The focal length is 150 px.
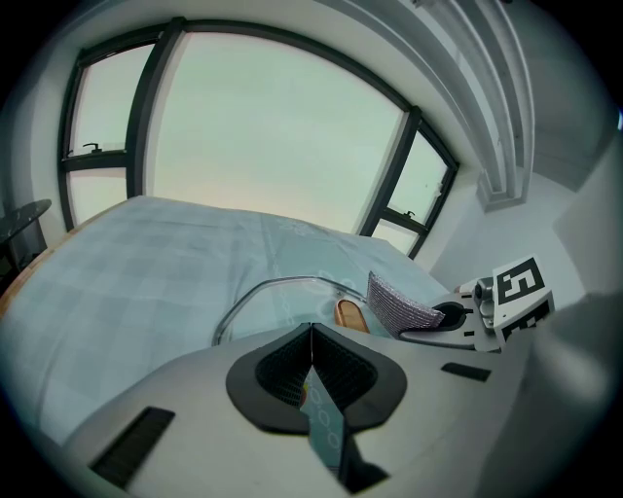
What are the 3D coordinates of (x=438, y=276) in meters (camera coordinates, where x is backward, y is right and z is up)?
(-1.345, 1.412, -0.292)

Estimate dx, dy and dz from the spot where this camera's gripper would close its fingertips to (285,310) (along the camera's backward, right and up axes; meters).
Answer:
(-0.118, -0.052, -0.045)

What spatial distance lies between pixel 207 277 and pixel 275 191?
2.587 ft

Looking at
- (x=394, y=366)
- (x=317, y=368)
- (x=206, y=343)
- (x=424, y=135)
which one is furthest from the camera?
(x=424, y=135)

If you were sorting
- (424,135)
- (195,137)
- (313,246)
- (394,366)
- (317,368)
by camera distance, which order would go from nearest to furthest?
(394,366) → (317,368) → (313,246) → (195,137) → (424,135)

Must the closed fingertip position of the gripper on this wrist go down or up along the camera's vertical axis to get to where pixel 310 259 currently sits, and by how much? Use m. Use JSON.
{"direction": "up", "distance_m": 0.030}

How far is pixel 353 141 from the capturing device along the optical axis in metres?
0.84

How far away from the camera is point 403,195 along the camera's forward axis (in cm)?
115.3

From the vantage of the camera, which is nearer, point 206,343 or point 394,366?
point 394,366

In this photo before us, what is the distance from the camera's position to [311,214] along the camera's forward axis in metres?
1.04

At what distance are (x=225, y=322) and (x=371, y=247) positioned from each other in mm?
647

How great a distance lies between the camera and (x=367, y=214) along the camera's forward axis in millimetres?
1147

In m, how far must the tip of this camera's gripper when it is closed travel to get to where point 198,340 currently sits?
0.16

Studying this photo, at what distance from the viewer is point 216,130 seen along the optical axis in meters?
0.59

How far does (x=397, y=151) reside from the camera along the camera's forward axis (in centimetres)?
89.4

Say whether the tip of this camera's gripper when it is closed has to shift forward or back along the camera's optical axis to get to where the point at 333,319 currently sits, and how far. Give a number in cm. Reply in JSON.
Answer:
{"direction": "forward", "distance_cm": 13.1}

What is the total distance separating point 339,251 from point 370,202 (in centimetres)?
80.8

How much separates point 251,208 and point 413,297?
0.96 m

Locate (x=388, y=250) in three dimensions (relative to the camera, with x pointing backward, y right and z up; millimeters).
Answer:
(-734, 406, 2)

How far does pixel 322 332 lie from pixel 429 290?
1.963 ft

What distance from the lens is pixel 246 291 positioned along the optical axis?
235 millimetres

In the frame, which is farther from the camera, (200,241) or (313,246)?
(313,246)

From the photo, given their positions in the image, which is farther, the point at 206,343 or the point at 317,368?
the point at 206,343

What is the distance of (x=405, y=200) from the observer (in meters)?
1.20

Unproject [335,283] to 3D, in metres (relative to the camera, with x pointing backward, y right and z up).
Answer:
(-0.336, 0.053, -0.077)

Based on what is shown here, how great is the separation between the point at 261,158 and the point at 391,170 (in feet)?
3.03

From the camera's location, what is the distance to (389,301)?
0.19 meters
